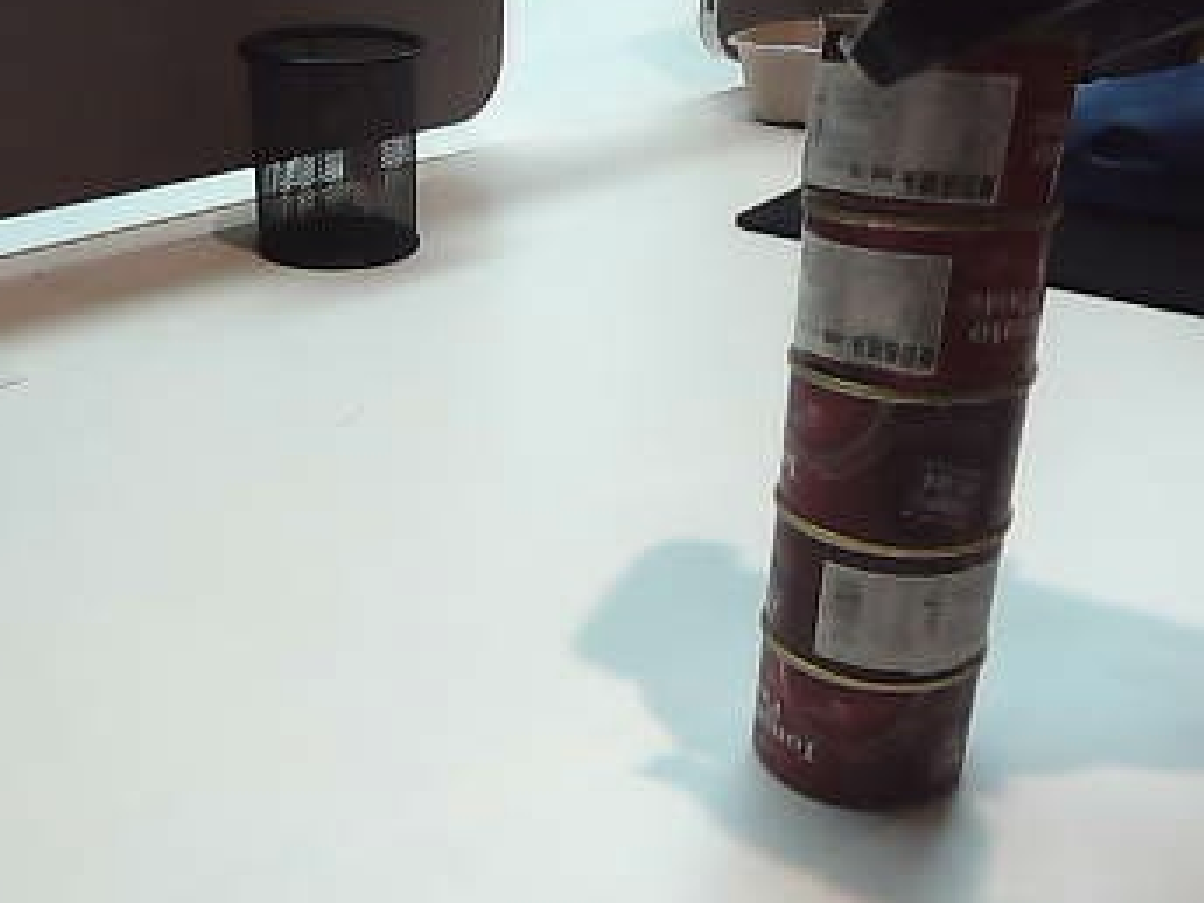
Edge to edge, the can at (908, 295) spans 1.9 inches.
The can at (908, 295) sits 12.9 inches from the camera.
